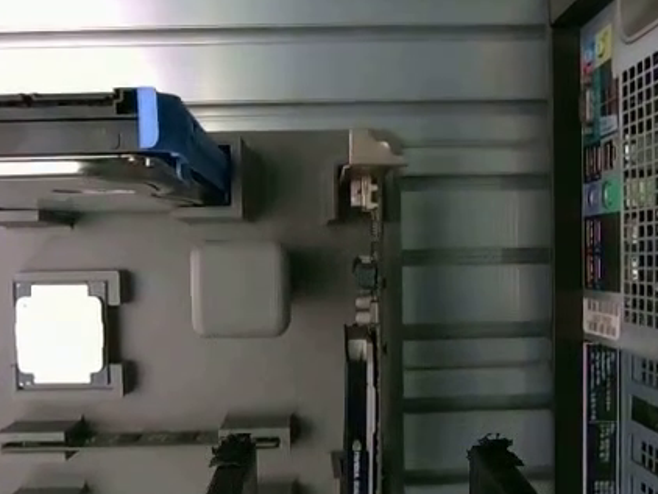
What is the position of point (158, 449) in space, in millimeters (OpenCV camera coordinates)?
(-83, 99, 295)

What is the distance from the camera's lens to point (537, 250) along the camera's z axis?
32.8cm

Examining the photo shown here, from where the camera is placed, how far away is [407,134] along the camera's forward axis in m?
0.33

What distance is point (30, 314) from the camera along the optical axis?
304 millimetres

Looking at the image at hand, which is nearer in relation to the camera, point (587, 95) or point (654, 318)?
point (654, 318)

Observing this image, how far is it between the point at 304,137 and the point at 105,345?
147 millimetres

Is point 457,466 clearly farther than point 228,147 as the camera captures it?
Yes

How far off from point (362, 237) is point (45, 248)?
0.17 m

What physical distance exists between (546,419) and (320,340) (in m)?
0.13

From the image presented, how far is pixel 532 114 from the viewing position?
12.93 inches

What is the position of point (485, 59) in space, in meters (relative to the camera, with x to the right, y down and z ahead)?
(0.083, -0.099, 0.329)

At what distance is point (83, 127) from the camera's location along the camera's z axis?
17.3 cm

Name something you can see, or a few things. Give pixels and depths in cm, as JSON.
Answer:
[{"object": "hard drive", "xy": [35, 148], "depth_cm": 17.3}, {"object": "tray", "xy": [158, 365], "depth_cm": 32.0}, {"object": "gpu", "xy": [360, 419], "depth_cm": 24.7}]

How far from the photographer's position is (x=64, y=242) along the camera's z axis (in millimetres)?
320

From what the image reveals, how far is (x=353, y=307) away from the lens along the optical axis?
0.32 metres

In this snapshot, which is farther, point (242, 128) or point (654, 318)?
point (242, 128)

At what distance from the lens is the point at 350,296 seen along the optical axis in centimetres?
32.4

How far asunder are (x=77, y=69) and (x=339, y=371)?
212mm
